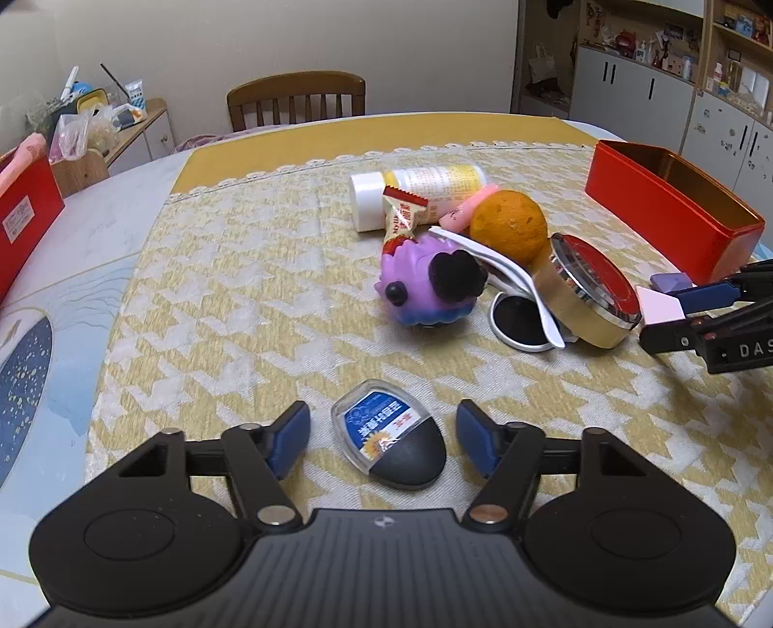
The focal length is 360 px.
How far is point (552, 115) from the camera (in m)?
2.355
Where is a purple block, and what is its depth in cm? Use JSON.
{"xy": [664, 282], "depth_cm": 22.0}
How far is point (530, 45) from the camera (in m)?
2.231
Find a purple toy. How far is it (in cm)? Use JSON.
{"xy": [430, 282], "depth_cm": 17.1}
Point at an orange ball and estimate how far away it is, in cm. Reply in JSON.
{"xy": [508, 221], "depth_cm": 21.0}
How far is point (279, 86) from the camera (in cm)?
91.9
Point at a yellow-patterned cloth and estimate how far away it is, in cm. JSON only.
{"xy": [250, 308], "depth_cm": 22.2}
